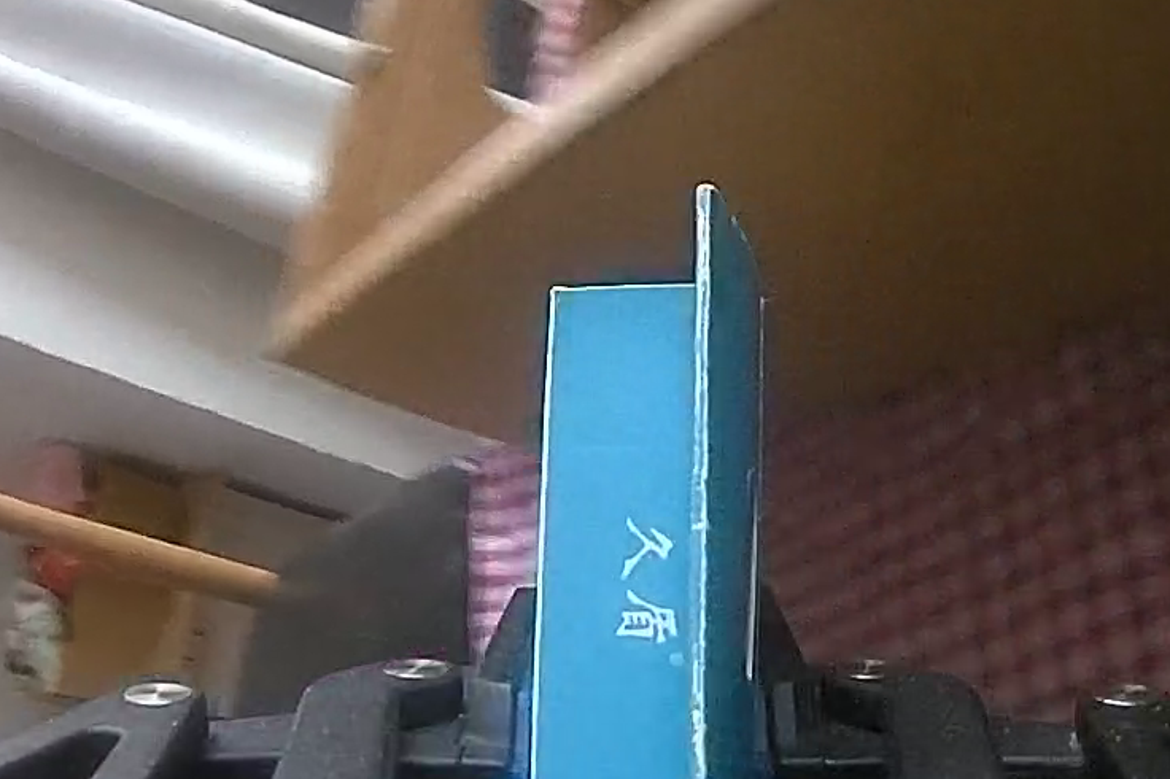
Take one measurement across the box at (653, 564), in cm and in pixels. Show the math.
Actual size ≈ 1.9 cm
Endpoints: (537, 566), (755, 564)
Apparent size = √((755 − 537)² + (566 − 564)²) = 218 px
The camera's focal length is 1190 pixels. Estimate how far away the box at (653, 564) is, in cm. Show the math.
Depth = focal length × actual size ÷ apparent size = 1190 × 1.9 ÷ 218 = 10.4 cm
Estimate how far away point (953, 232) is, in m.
0.20
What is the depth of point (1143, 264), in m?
0.20
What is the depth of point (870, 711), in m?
0.10
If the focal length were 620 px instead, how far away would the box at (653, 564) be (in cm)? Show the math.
Depth = focal length × actual size ÷ apparent size = 620 × 1.9 ÷ 218 = 5.4 cm
